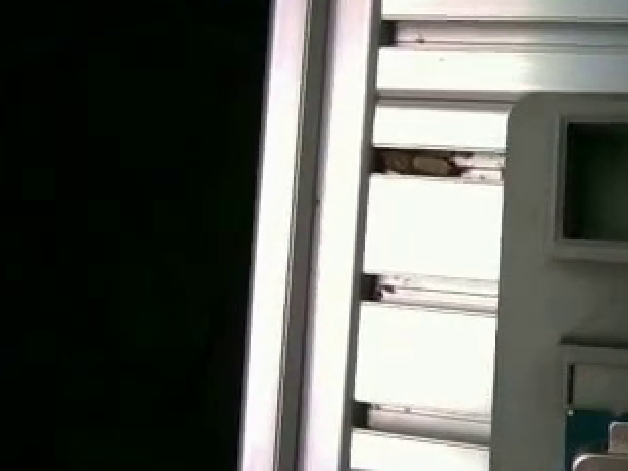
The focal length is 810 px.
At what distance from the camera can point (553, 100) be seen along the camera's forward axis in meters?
0.226

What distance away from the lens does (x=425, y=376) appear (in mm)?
245

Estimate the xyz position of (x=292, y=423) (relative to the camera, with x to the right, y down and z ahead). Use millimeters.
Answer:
(-6, 59, 260)

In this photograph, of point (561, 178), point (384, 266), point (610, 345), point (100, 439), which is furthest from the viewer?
point (100, 439)

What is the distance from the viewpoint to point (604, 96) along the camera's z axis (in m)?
0.222

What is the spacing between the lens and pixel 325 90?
256 mm

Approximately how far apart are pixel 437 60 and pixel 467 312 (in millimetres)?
77

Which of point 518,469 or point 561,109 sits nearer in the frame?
point 561,109

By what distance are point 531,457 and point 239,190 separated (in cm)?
90.8

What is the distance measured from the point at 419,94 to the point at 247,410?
11.3 cm

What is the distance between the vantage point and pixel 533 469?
226 millimetres

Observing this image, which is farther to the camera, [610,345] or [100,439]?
[100,439]

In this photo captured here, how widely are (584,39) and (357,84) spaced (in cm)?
7.0

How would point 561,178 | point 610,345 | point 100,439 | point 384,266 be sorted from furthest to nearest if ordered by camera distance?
point 100,439 > point 384,266 > point 610,345 > point 561,178

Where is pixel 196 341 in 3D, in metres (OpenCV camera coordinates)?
(-0.157, 0.144, 1.133)

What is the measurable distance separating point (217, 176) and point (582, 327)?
0.930 metres

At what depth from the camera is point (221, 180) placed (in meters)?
1.120

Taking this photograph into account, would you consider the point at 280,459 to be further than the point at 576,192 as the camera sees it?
Yes

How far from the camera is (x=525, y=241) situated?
0.228 metres

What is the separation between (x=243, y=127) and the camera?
1111mm

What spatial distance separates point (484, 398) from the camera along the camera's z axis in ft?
0.780

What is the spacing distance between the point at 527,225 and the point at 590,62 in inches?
2.02

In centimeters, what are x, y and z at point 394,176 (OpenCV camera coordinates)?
(2.5, -1.8, 24.8)
